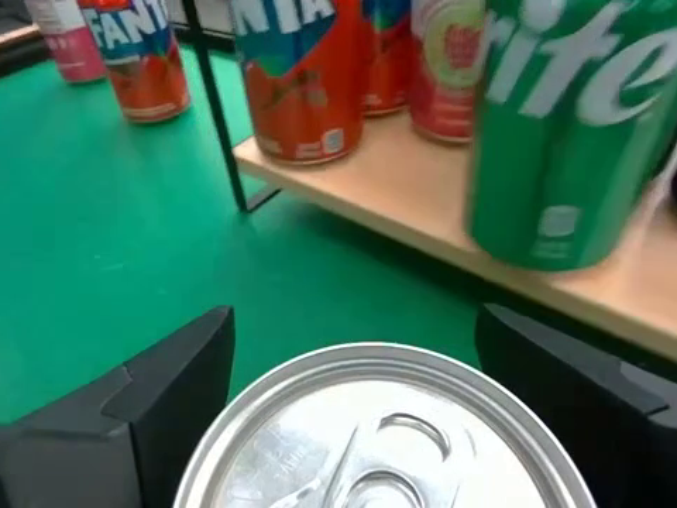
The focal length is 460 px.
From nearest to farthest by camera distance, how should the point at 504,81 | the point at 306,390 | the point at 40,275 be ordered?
the point at 306,390
the point at 504,81
the point at 40,275

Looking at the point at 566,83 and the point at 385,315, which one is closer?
the point at 566,83

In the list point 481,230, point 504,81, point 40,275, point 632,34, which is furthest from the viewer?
point 40,275

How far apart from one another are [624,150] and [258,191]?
0.228 metres

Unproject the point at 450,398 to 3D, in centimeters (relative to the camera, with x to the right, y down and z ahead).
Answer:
(1.8, 2.4, 7.5)

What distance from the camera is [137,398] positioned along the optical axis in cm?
6.2

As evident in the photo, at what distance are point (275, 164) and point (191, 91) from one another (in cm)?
24.2

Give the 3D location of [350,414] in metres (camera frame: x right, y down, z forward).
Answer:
(0.002, 0.026, 0.074)

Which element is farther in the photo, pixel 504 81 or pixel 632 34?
pixel 504 81

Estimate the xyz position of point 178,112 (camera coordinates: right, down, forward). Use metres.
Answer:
(-0.146, -0.129, 0.410)

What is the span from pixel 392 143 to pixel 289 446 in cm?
22.6

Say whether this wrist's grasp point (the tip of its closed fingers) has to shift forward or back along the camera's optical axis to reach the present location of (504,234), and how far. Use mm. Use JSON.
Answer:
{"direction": "forward", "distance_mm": 75}

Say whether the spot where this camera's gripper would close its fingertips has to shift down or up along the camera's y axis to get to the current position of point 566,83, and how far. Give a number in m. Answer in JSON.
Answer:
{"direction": "up", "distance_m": 0.068}

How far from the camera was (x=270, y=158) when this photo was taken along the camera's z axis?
263 millimetres

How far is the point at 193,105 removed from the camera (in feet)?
1.404

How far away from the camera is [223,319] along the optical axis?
3.67 inches

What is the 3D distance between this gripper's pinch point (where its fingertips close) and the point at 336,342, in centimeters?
12.3

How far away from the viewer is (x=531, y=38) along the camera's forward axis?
5.27 inches

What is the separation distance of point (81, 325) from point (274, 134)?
0.150 metres

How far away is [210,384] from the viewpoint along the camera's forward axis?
85 millimetres

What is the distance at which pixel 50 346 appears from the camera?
23.9 cm

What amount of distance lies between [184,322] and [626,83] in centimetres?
21.8

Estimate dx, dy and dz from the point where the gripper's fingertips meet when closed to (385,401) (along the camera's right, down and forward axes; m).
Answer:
(0.001, 0.006, -0.034)

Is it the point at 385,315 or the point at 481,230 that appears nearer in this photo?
the point at 481,230

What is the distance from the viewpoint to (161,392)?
65 millimetres

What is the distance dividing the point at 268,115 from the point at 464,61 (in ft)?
0.334

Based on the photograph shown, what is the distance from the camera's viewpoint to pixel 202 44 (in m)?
0.235
